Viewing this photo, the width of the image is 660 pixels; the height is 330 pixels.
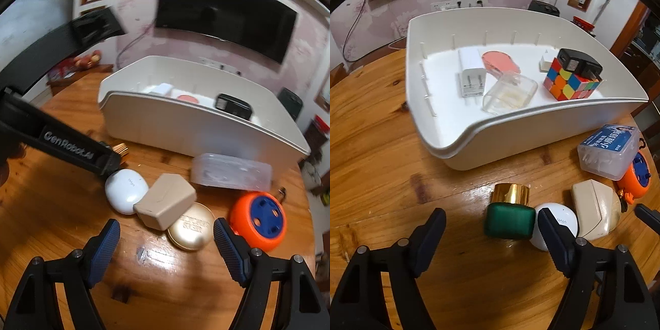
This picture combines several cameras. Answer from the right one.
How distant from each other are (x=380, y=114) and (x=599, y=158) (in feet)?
0.878

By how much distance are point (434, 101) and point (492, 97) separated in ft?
0.237

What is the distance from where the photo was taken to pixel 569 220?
0.408 ft

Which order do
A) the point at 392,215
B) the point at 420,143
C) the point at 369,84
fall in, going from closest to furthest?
the point at 392,215
the point at 420,143
the point at 369,84

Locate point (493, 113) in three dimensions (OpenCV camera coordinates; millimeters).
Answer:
(-1, -60, 175)

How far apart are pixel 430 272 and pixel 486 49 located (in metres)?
0.331

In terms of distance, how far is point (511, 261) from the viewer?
0.415ft

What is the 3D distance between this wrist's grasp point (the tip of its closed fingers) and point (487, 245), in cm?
3.5

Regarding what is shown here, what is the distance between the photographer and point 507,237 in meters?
0.102

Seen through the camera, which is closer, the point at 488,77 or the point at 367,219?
the point at 367,219

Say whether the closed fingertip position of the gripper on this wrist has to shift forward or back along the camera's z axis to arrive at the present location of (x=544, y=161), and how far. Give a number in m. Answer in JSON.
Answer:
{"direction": "forward", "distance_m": 0.035}

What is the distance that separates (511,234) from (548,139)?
95 millimetres

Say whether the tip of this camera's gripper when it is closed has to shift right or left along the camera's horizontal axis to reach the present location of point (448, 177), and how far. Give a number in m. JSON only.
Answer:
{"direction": "left", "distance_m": 0.041}

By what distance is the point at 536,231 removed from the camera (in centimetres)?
11.8

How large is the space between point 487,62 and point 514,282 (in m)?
0.274

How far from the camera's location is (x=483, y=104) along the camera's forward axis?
0.178m

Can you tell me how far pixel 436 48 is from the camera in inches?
7.81

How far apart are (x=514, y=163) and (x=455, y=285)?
0.447 ft

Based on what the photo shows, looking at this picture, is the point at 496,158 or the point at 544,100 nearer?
the point at 496,158

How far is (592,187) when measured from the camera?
128 millimetres

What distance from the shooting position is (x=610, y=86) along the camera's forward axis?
0.201 meters

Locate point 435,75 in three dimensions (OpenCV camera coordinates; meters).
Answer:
(-0.086, -0.131, 0.188)

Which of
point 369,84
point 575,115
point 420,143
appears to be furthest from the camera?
point 369,84

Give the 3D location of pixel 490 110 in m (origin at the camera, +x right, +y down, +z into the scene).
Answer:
(-0.006, -0.064, 0.176)

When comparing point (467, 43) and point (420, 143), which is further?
point (467, 43)

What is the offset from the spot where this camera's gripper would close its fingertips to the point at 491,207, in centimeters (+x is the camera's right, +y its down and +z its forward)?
(0.2, -0.8, -2.2)

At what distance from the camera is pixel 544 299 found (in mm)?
114
